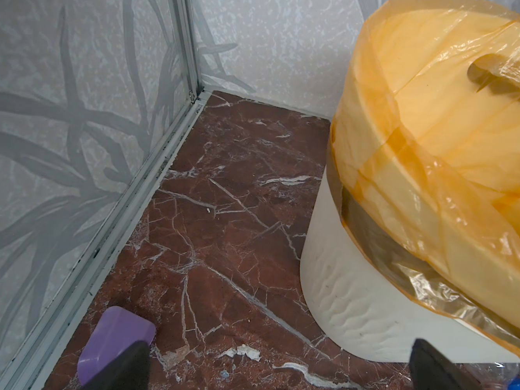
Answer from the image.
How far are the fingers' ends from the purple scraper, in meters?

0.307 metres in a straight line.

